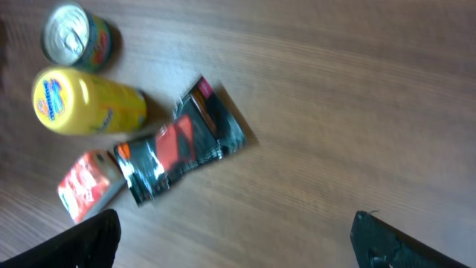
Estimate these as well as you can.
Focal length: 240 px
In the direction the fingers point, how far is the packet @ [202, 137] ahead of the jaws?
0.16 m
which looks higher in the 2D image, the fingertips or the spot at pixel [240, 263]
the fingertips
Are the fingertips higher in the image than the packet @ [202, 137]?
no
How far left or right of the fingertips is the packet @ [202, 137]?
0.04 m left
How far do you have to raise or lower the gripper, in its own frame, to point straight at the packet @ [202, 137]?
0.04 m down
